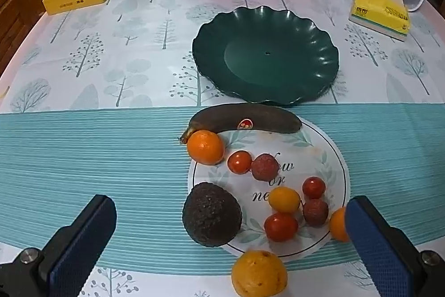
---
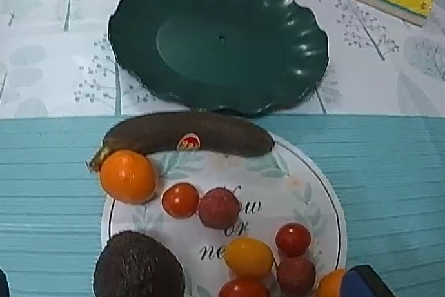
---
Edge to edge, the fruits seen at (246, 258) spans 3.8 cm.
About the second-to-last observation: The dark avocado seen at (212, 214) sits 24.7 cm from the camera.
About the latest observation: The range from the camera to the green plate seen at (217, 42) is 42.7 cm.
